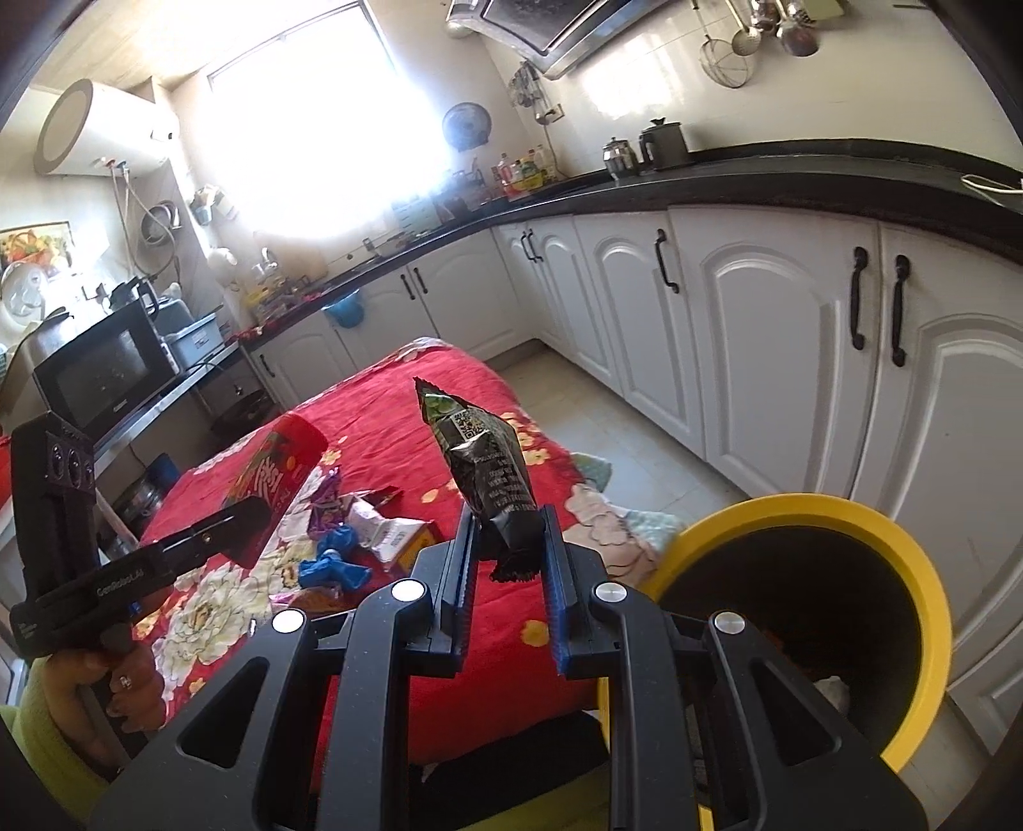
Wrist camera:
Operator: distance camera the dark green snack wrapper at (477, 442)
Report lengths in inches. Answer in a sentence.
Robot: The dark green snack wrapper at (477, 442) has a depth from the camera of 4.9 inches.
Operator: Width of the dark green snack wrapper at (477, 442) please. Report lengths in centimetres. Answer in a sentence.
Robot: The real-world width of the dark green snack wrapper at (477, 442) is close to 2.3 centimetres.
